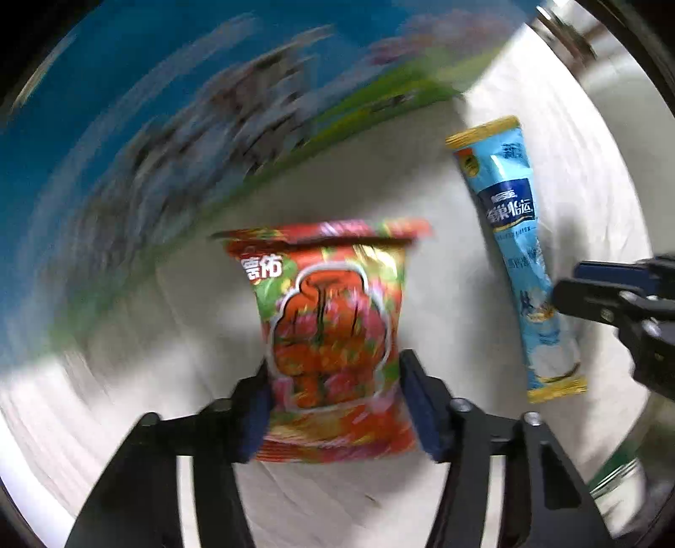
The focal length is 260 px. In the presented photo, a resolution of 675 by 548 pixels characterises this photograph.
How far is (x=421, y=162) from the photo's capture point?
107 millimetres

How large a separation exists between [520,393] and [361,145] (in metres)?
0.16

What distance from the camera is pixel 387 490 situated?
11.6cm

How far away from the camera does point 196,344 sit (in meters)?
0.11

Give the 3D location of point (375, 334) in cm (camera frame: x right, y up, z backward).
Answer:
(1.3, -1.7, -9.2)

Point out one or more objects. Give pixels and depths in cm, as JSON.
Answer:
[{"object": "white table", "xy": [422, 169], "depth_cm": 10.8}, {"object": "red-orange snack packet", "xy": [333, 337], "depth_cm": 9.0}]

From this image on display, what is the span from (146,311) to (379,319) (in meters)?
0.12

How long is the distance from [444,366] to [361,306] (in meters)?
0.06

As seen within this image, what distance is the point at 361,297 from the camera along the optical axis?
91 millimetres

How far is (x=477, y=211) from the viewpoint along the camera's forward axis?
110 millimetres

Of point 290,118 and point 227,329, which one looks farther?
point 227,329

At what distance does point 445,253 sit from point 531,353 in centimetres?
6.8

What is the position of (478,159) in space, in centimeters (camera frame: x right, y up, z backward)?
(6.7, 6.1, -10.1)

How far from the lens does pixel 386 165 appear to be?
0.11 meters

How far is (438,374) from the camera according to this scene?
0.11 m

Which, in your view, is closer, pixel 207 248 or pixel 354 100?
pixel 354 100

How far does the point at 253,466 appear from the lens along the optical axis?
0.371 feet
